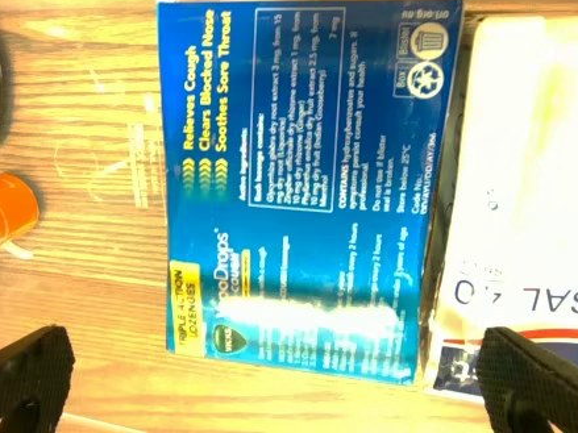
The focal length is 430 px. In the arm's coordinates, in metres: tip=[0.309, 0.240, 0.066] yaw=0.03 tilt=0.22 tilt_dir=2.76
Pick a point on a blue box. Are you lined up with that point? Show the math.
Blue box: at (306, 184)
Where the gripper would land: (294, 266)
Error right in the image ≈ 0.003 m
Error up in the image ≈ 0.027 m
Image right, in the arm's axes = (cos(yaw), sin(yaw)) = (cos(0.03), sin(0.03)) = (1.000, 0.030)
Image up, in the arm's axes = (-sin(yaw), cos(yaw)) = (-0.030, 1.000)
Move = error right × image right + error up × image up = 0.003 × (1.000, 0.030) + 0.027 × (-0.030, 1.000) = (0.002, 0.027) m
Goal = tip + move = (0.309, 0.240) + (0.002, 0.027) = (0.311, 0.267) m
Distance to move = √(0.002² + 0.027²) = 0.027 m
Lined up (within 0.02 m)? 0.027 ≥ 0.02, so no
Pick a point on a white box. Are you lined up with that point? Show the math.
White box: at (574, 196)
Where the gripper would land: (294, 266)
Error right in the image ≈ 0.068 m
Error up in the image ≈ 0.031 m
Image right, in the arm's axes = (cos(yaw), sin(yaw)) = (cos(0.03), sin(0.03)) = (1.000, 0.030)
Image up, in the arm's axes = (-sin(yaw), cos(yaw)) = (-0.030, 1.000)
Move = error right × image right + error up × image up = 0.068 × (1.000, 0.030) + 0.031 × (-0.030, 1.000) = (0.067, 0.033) m
Goal = tip + move = (0.309, 0.240) + (0.067, 0.033) = (0.376, 0.273) m
Distance to move = √(0.067² + 0.033²) = 0.075 m
Lined up (within 0.02 m)? 0.075 ≥ 0.02, so no
